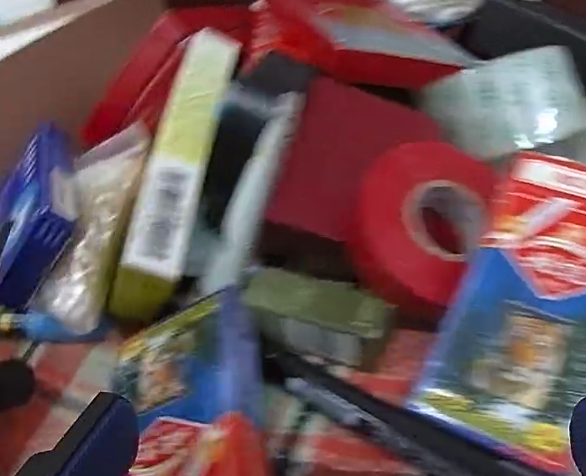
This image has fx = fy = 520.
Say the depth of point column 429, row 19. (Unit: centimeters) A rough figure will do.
About 35 cm.

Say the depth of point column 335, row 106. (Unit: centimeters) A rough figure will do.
About 23 cm.

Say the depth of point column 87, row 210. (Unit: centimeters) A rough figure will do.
About 23 cm.

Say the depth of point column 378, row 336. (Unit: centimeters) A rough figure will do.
About 18 cm.

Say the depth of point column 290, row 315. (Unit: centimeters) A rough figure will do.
About 20 cm.

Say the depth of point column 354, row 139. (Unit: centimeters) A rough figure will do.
About 22 cm.

